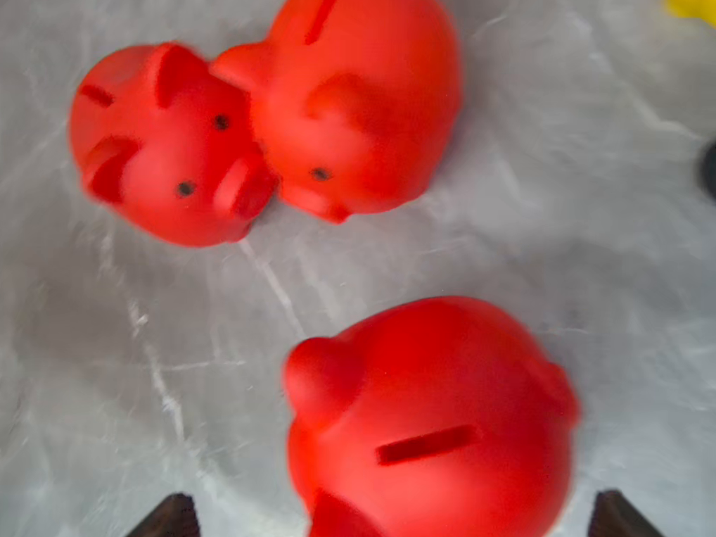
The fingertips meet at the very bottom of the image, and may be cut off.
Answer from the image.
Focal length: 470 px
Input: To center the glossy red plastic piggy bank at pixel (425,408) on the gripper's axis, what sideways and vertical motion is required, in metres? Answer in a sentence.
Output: In the end effector's frame, pointing the fingers straight at the glossy red plastic piggy bank at pixel (425,408) calls for a shift of 0.010 meters right and 0.026 meters down.
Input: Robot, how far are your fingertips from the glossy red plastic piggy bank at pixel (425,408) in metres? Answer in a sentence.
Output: The distance from the fingertips to the glossy red plastic piggy bank is 0.062 meters.
